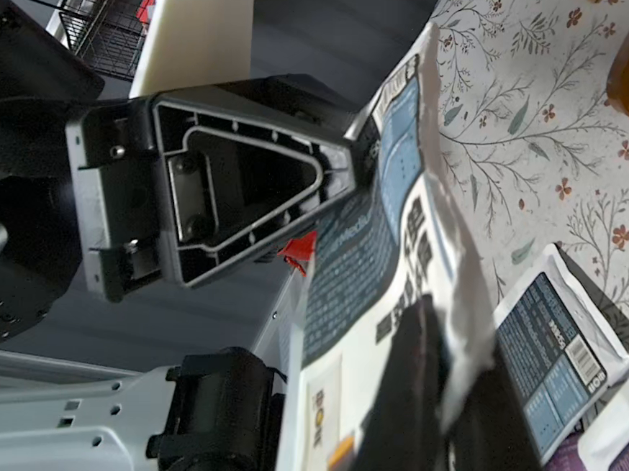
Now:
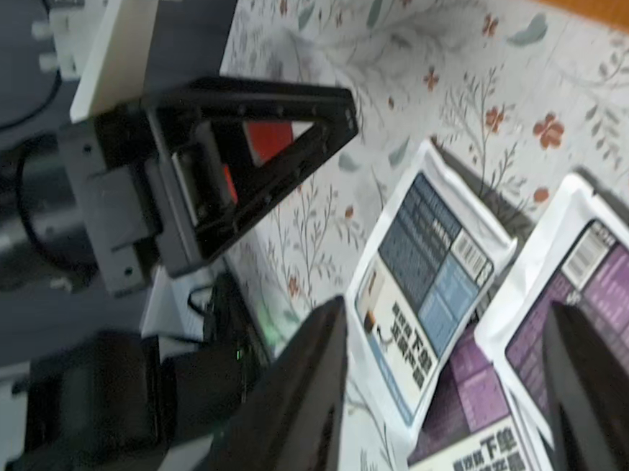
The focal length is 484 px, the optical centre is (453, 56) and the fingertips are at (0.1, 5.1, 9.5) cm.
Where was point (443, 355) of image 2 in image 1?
[544, 455]
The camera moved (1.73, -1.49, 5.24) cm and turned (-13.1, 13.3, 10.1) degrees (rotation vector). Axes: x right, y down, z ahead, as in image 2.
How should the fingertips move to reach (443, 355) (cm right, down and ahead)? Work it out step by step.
In image 1: (544, 455)
Lens distortion: small
Corrected for the turn = (544, 455) rotated by (13.1, -13.3, -10.1) degrees = (475, 280)
Parallax in y = 280 - 355 = -75 px
Pixels from centre = 280 - 56 = 224 px
Depth = (focal length · move down - pixels from centre · move ahead) / parallax = (484 · (-1.49) - 224 · 5.24) / (-75) = (-721.16 - 1173.76) / (-75) = -1894.92 / (-75) = 25.3 cm
Right of the camera ≈ -0.5 cm
Down from the camera ≈ 14.6 cm
Offset = (right, down, depth) - fingertips = (-0.5, 14.6, 25.3) - (0.1, 5.1, 9.5) = (-0.6, 9.5, 15.8) cm
Between the fingers? no
